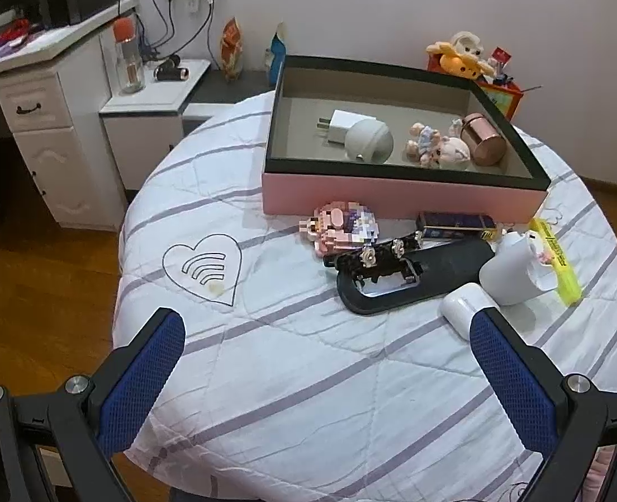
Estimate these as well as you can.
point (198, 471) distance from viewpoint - 20 cm
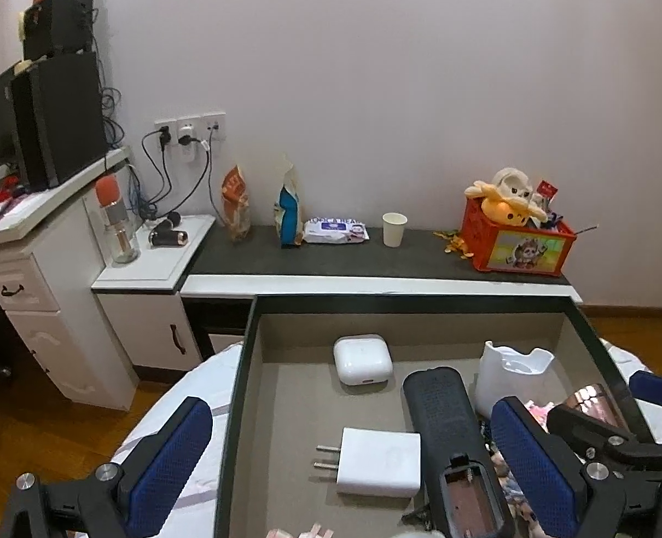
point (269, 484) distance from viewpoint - 18 cm
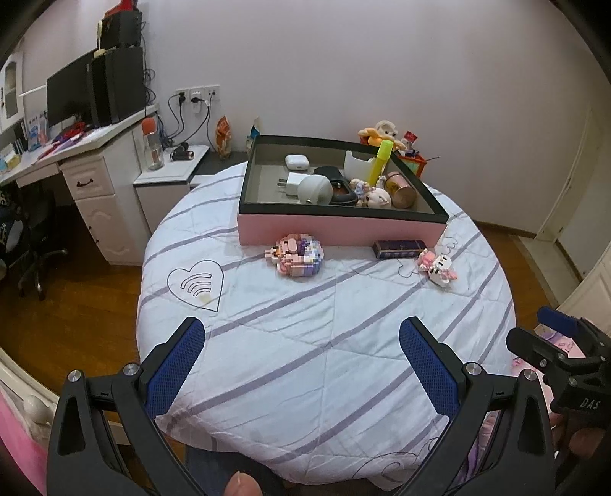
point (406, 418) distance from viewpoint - 15 cm
